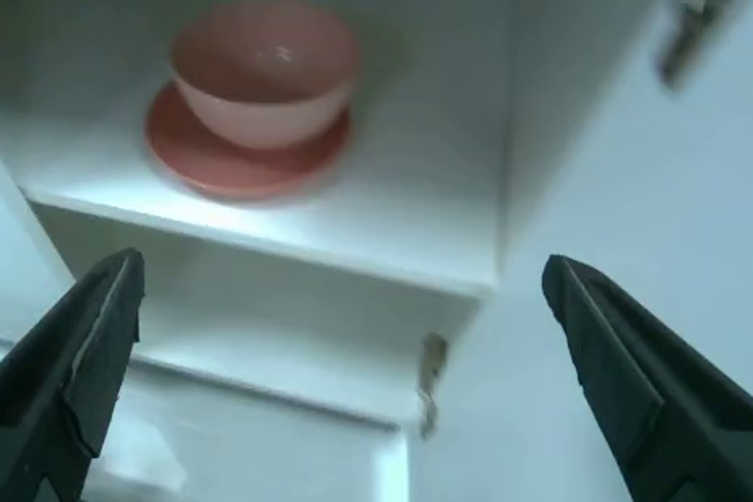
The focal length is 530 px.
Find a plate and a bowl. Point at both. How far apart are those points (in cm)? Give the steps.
Plate: at (249, 153), depth ≈ 43.0 cm
Bowl: at (263, 72), depth ≈ 46.5 cm
Gap in the image plane ≈ 8.1 cm
Depth gap = 46.5 - 43.0 = 3.5 cm
Distance = √(gap in the image plane² + depth gap²) = √(8.1² + 3.5²) = 8.8 cm
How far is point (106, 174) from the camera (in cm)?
43.7
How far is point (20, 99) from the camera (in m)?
0.485
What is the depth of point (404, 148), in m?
0.461
